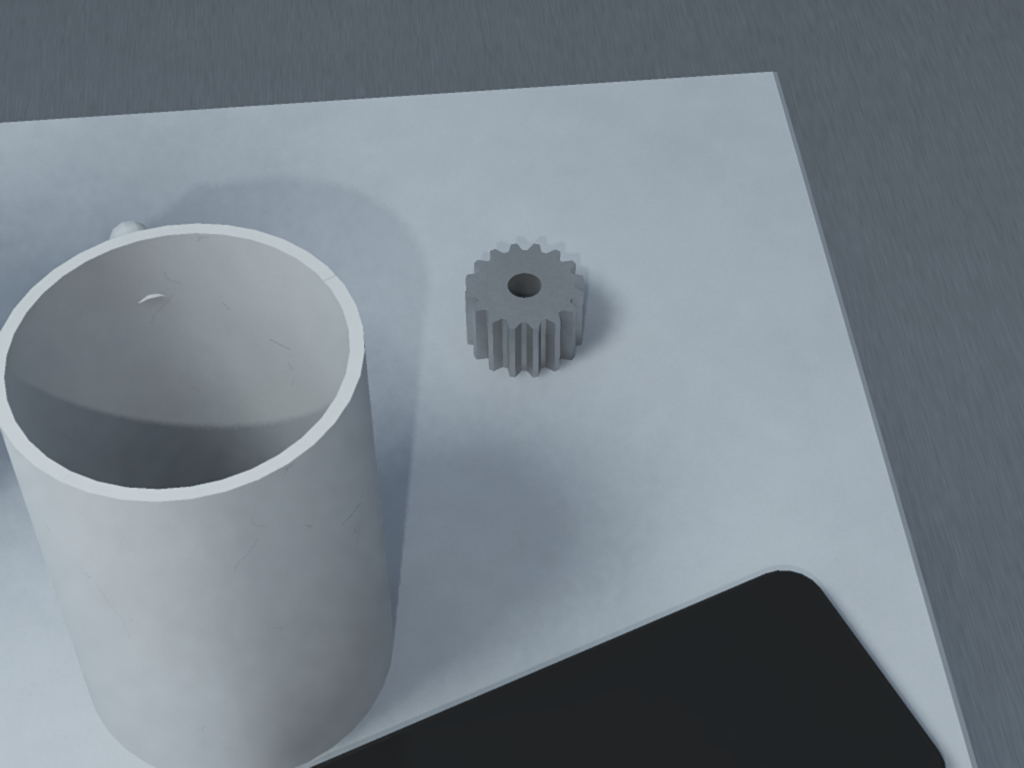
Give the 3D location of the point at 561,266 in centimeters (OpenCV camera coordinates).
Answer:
(1.4, -3.3, 52.7)

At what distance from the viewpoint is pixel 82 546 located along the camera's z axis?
1.247ft

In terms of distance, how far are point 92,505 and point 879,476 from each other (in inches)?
8.93

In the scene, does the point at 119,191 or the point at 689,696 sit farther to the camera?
the point at 119,191

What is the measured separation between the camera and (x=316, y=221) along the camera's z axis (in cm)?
56.9

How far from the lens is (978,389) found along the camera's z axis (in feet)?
4.823

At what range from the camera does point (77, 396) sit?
42.5 centimetres

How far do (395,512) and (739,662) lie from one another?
0.333ft

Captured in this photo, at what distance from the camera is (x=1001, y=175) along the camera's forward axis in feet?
5.354

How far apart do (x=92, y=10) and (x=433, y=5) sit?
0.327 m

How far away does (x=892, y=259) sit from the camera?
5.135ft

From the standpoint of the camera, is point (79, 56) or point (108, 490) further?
point (79, 56)

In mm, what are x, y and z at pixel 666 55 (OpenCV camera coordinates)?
(144, -307, 1743)

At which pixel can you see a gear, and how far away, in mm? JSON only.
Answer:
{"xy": [524, 310], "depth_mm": 516}

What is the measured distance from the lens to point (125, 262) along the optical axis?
411 mm

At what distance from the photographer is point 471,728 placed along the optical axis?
44.3 centimetres

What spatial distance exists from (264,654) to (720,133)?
262 millimetres
